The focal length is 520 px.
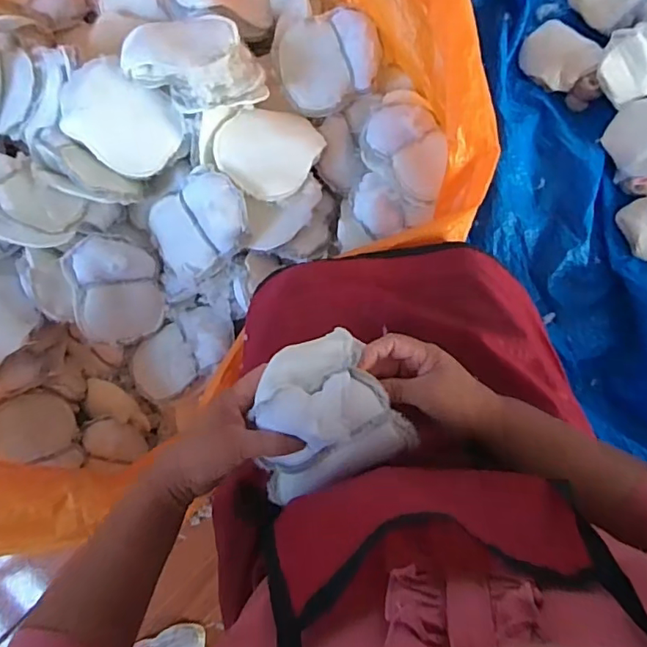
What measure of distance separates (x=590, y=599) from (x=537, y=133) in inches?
36.28

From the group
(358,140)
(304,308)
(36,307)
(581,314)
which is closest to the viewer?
(304,308)

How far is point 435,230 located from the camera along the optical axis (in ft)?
2.390

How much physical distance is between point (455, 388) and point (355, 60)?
0.602m

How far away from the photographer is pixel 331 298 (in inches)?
25.97

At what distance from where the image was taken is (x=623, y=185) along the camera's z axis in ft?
3.140

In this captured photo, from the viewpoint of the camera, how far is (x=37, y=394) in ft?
2.733

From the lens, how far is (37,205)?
2.365 ft

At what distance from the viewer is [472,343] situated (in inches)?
23.70

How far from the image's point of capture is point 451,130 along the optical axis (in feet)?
2.282

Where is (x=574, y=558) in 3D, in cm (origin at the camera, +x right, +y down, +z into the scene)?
(14.6, 13.7, 30.3)

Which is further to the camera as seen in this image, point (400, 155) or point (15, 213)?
point (400, 155)

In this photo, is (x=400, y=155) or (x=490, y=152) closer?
(x=490, y=152)

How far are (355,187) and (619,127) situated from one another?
52.6 centimetres

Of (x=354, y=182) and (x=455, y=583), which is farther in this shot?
(x=354, y=182)

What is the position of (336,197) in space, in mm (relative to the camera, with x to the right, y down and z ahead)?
(22, -219, 906)

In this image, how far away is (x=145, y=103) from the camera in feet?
2.481

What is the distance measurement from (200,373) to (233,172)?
0.320 m

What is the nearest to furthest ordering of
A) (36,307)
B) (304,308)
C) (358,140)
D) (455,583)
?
1. (455,583)
2. (304,308)
3. (36,307)
4. (358,140)

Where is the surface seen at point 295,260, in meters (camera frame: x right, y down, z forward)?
(-0.046, -0.103, 0.847)

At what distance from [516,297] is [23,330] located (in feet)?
2.274

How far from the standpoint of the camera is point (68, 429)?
2.793 ft

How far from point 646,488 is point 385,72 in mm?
745
